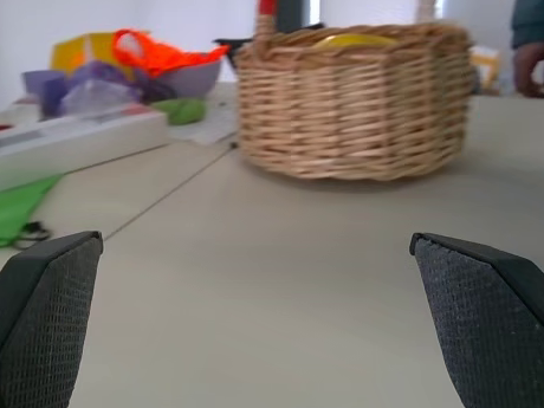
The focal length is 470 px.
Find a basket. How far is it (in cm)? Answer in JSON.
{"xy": [351, 102], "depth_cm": 33.3}
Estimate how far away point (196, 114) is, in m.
0.58
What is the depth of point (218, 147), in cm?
49.6
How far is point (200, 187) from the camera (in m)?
0.40
